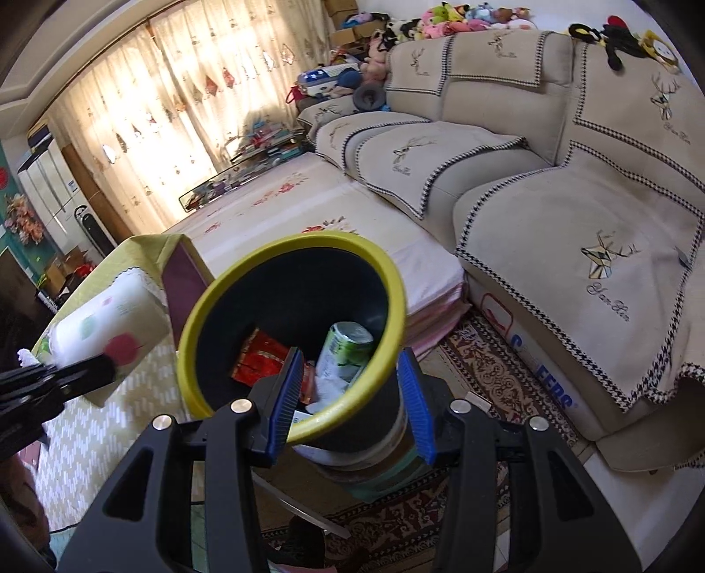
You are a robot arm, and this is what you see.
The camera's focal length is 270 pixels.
Operator: Give me the range from the camera to the spot at (146,170). Tell me briefly.
Robot: Estimated at 75.1 inches.
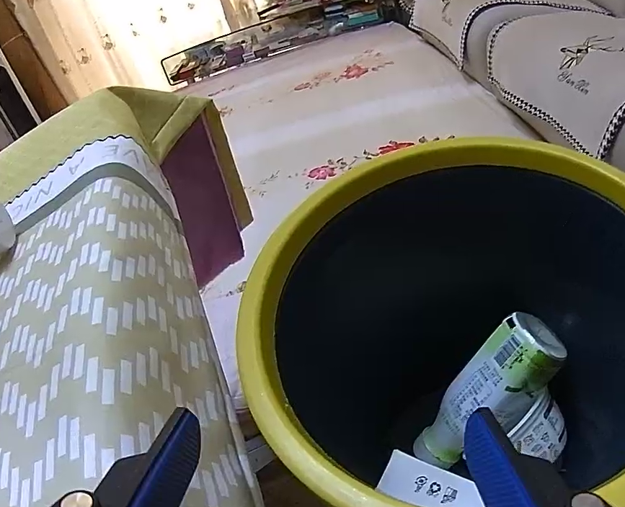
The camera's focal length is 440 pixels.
Operator: Give me the range from the camera to the spot at (567,78). Tell me briefly.
Robot: Estimated at 30.3 inches.
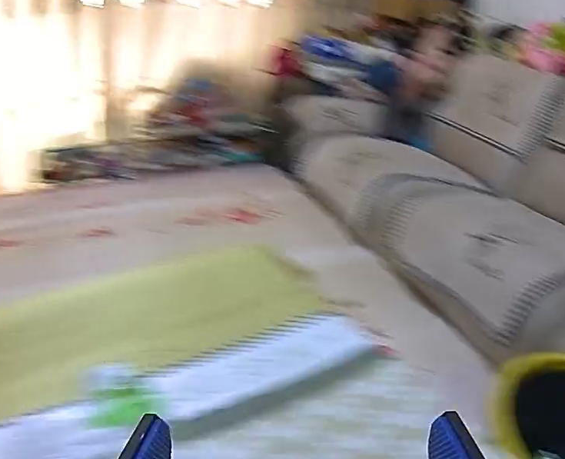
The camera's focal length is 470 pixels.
Operator: Give me the range from the camera to the spot at (386,378). Tell me briefly.
Robot: Estimated at 14.0 inches.
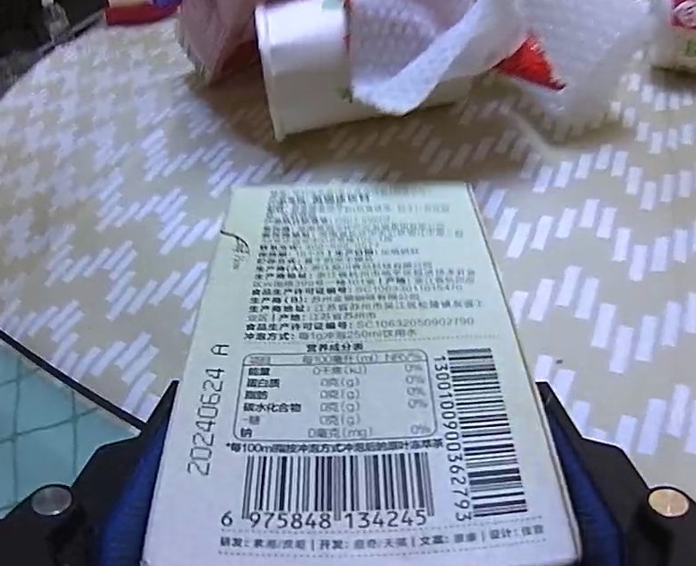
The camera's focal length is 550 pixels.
Operator: Give me the range from the camera to the spot at (462,315). Tell me briefly.
Robot: Estimated at 4.5 inches.
